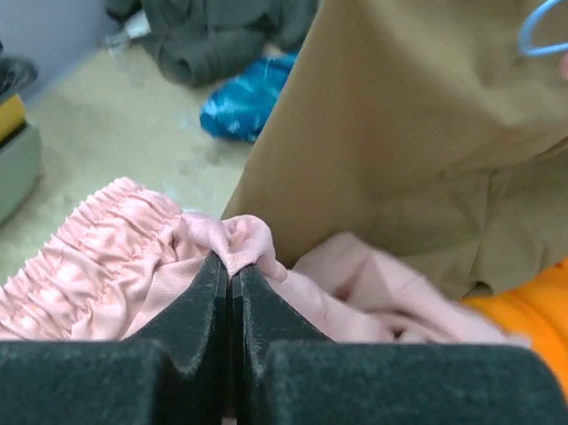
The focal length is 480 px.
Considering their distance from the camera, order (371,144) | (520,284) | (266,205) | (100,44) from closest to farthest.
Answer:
(371,144), (266,205), (520,284), (100,44)

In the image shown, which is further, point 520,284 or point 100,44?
point 100,44

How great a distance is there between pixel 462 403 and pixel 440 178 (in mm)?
441

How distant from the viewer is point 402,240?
46.0 centimetres

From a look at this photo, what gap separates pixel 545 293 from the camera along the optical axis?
44.8 centimetres

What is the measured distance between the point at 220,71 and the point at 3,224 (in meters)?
0.360

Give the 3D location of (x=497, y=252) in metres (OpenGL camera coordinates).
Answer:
(0.178, -0.034, -0.421)

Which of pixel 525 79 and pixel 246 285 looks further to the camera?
pixel 525 79

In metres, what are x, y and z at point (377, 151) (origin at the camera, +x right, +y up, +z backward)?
(0.065, 0.043, -0.346)

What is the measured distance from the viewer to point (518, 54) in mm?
277

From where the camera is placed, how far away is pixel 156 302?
15.1 centimetres

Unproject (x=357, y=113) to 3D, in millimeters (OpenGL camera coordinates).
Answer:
(45, 62, -305)

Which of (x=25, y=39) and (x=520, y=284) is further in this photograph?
(x=25, y=39)

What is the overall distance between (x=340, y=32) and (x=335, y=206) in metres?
0.177

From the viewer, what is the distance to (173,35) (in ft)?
2.405

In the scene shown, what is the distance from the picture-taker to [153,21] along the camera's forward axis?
29.08 inches

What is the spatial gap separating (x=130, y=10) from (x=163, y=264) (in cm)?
71.9

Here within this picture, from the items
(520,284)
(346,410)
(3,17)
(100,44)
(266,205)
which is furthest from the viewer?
(100,44)

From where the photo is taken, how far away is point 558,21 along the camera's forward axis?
11.10 inches

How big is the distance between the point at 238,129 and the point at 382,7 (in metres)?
0.376

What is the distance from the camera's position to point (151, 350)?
34 millimetres

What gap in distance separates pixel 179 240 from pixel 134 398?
131mm

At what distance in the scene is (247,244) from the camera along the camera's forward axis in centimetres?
15.0
